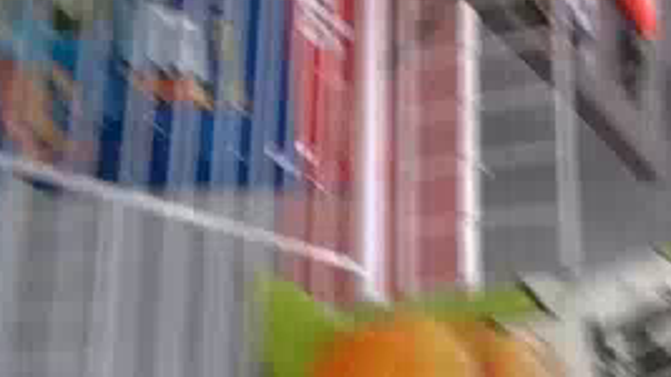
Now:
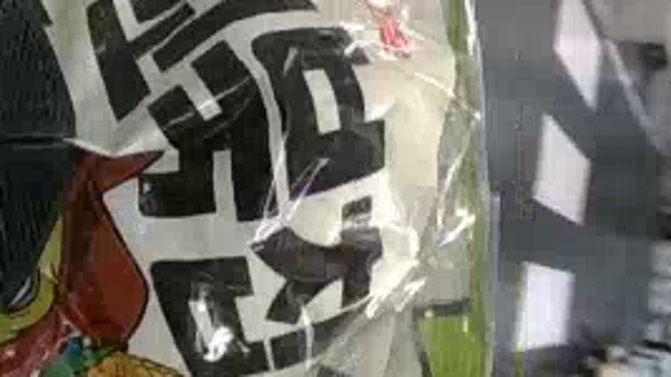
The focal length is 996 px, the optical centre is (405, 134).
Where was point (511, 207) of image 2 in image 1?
out of view
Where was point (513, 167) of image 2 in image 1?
out of view
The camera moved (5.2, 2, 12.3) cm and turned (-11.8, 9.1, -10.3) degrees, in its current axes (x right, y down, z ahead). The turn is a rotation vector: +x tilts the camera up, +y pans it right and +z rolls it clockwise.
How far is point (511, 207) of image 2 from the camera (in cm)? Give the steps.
In image 1: out of view, so can't triangulate
Estimated depth ≈ 494.9 cm
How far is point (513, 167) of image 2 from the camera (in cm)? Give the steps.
In image 1: out of view, so can't triangulate
Estimated depth ≈ 491.4 cm
